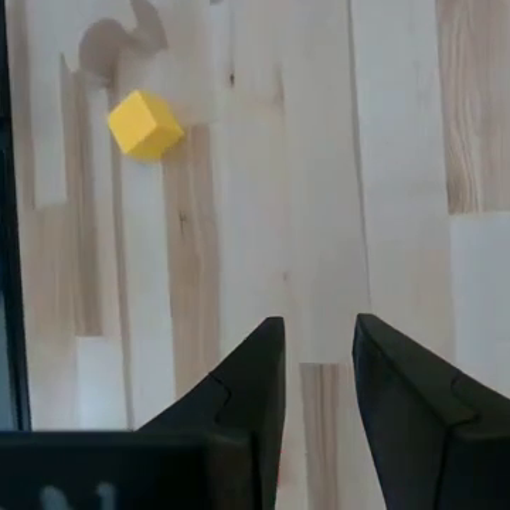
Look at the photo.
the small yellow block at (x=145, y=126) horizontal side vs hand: left
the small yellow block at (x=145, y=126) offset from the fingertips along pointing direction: 0.192 meters
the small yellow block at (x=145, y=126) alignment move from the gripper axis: left 0.089 meters, up 0.032 meters
